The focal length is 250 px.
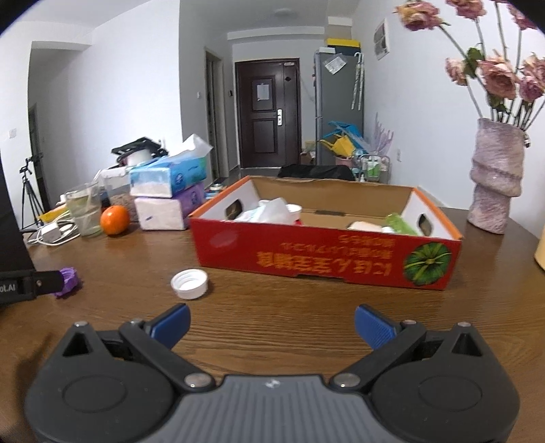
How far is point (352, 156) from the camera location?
6.787 feet

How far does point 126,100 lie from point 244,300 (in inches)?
123.42

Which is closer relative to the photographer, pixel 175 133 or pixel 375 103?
pixel 375 103

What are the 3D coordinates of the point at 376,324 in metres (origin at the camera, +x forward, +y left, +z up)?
(0.106, -0.047, -0.036)

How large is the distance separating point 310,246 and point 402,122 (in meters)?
1.771

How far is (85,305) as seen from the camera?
0.257 meters

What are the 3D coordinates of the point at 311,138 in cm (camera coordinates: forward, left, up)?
(440.5, -71.1, 200.2)

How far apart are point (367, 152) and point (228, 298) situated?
2245mm

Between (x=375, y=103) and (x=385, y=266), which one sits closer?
(x=385, y=266)

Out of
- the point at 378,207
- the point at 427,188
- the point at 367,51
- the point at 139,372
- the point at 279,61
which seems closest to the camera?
the point at 139,372

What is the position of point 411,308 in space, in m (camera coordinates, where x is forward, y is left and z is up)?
(0.245, -0.152, -0.069)

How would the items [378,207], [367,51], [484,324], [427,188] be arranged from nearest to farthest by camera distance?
[484,324] → [378,207] → [427,188] → [367,51]

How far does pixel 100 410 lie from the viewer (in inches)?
1.46

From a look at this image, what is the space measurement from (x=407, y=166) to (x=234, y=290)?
1663mm

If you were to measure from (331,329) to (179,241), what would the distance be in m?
0.292

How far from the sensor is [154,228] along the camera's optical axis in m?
0.451

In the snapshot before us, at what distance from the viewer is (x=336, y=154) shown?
260.2 cm

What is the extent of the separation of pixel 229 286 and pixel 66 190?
4.131 m

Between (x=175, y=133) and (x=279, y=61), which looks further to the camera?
(x=279, y=61)

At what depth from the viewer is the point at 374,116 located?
85.75 inches

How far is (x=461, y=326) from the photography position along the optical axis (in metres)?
0.072

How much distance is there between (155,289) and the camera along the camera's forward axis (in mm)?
293

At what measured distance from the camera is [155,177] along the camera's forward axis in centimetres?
40.1
